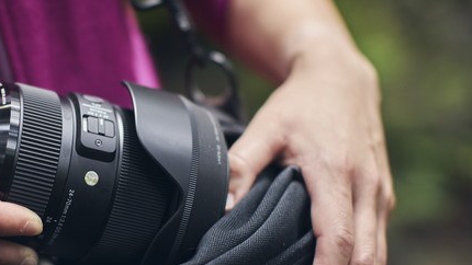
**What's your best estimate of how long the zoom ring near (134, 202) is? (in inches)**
3.1 inches or so.

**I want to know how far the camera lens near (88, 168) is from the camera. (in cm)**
I'd say 50.6 centimetres.

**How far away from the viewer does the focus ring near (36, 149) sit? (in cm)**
Around 49.5 centimetres.

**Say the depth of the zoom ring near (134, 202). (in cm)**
It's 51.5 centimetres away.

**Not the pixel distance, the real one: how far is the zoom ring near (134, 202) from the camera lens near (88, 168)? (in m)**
That's roughly 0.032 metres.

